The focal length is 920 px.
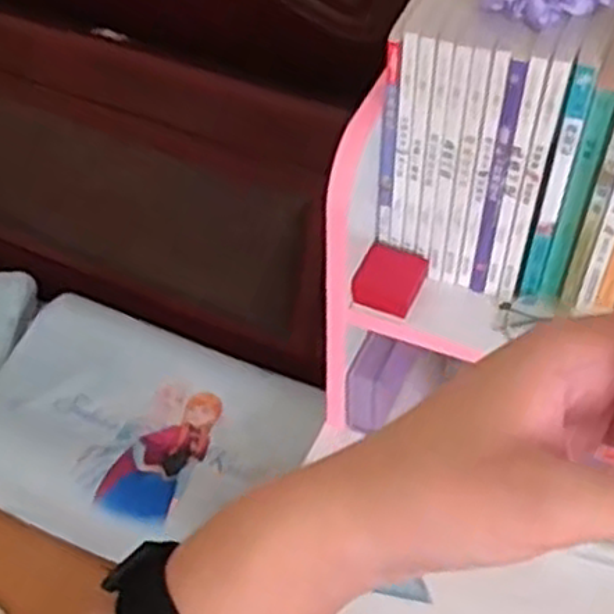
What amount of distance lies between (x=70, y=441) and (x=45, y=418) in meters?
0.060

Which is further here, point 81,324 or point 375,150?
point 81,324

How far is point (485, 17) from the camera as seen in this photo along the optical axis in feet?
2.223

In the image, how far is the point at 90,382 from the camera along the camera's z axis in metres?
1.118

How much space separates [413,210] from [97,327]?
0.516 m

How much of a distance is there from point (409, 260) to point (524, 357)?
57.6cm

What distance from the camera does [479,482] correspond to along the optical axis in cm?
23.0

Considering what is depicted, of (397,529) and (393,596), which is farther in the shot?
(393,596)

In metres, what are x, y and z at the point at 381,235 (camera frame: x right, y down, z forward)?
(0.065, -0.063, 0.823)

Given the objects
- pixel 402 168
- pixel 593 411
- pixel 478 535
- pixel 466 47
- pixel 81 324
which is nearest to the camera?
pixel 478 535

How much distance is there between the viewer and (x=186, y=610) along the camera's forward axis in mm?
263

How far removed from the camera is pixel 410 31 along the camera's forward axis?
685 mm

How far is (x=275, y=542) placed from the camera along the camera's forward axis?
0.832ft

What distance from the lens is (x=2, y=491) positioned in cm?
108.0

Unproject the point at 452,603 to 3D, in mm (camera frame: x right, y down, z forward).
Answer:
(129, 265, 820)

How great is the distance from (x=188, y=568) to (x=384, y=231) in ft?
1.889

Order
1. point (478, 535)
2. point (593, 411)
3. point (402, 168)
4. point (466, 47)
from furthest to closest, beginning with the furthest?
point (402, 168) > point (466, 47) > point (593, 411) > point (478, 535)

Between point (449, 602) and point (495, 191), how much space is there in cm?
36.5

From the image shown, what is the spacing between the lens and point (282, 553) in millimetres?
253

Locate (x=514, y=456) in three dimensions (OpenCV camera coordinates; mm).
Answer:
(51, 37, 230)

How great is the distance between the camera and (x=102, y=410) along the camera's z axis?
1088mm

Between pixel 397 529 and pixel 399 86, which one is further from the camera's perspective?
pixel 399 86

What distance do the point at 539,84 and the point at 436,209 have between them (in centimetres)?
15.1
